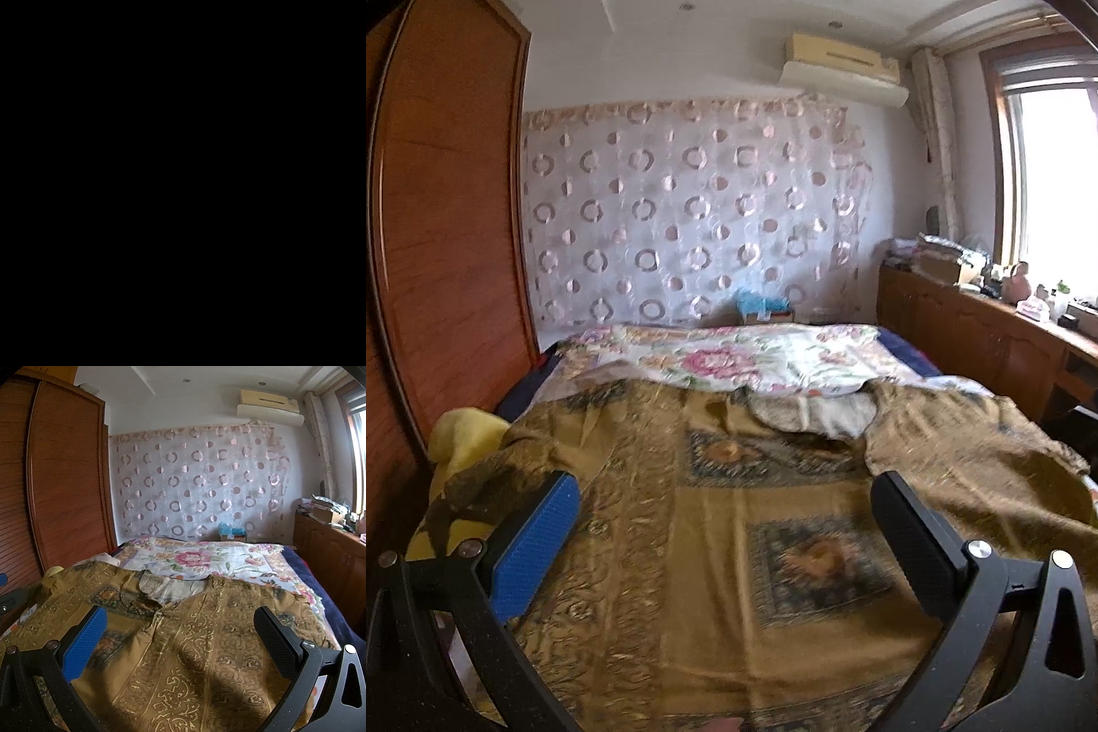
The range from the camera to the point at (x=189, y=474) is 196 cm.
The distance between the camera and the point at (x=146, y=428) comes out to 183 cm.
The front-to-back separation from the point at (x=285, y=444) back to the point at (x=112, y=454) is 42 cm.
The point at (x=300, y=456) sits 161 cm from the camera.
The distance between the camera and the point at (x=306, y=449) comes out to 154 cm.
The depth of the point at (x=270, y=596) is 36 cm.
